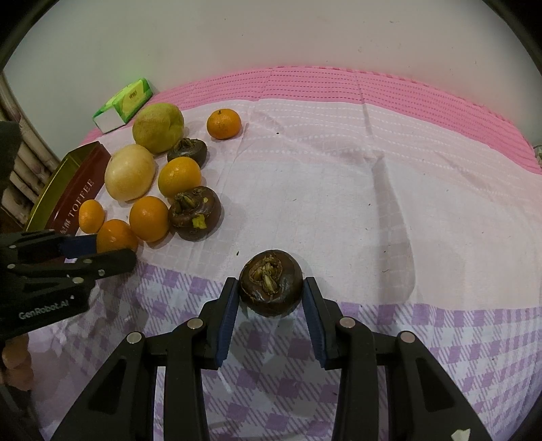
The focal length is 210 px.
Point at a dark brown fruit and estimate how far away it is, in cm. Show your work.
Position in the image: (271, 277)
Edge pixels: (271, 249), (271, 316)
Apparent span = 316 − 249 = 67 px
Physical span ≈ 3.8 cm
Depth = focal length × physical span ÷ apparent span = 210 × 3.8 ÷ 67 = 11.9 cm
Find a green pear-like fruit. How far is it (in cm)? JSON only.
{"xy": [159, 124], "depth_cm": 18.8}
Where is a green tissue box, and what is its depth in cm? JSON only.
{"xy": [123, 106], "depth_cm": 30.9}
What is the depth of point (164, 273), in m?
0.145
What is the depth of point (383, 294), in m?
0.112
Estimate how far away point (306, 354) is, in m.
0.106
